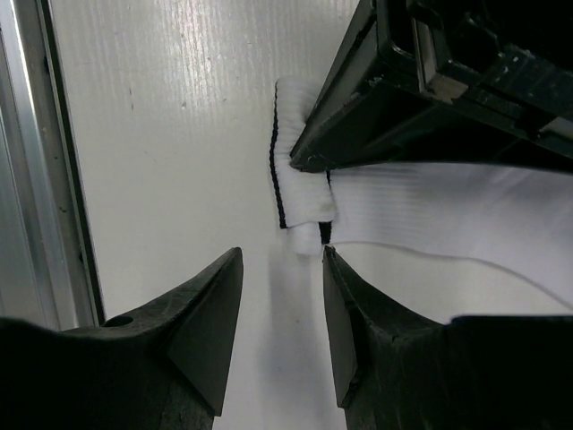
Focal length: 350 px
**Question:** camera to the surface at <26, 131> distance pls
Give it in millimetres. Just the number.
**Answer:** 183

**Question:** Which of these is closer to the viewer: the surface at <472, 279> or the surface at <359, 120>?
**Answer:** surface at <359, 120>

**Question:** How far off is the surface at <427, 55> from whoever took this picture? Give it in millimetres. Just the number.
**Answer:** 86

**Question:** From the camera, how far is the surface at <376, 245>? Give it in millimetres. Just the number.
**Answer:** 197

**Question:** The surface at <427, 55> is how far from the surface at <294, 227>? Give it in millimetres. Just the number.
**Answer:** 106

